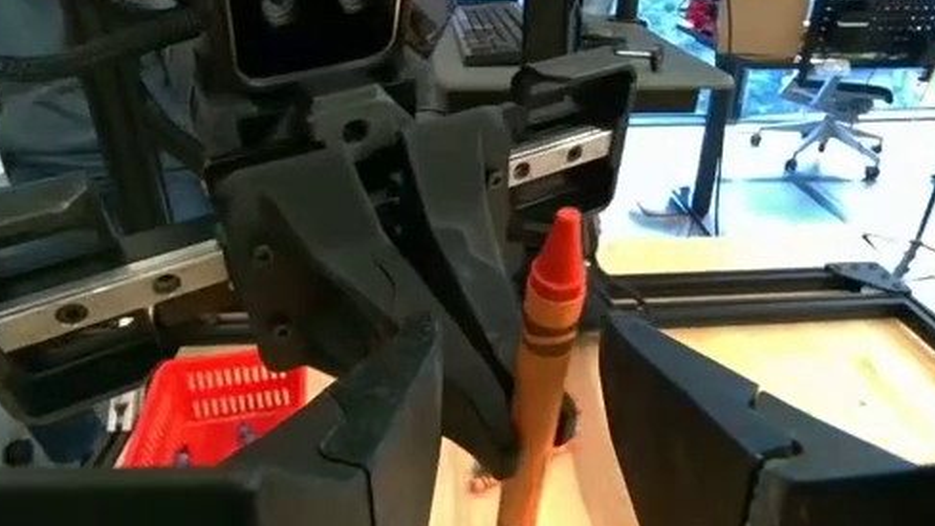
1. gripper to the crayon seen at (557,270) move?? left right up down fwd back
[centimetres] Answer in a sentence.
It's 0.2 centimetres to the right, 1.9 centimetres up and 1.5 centimetres back.
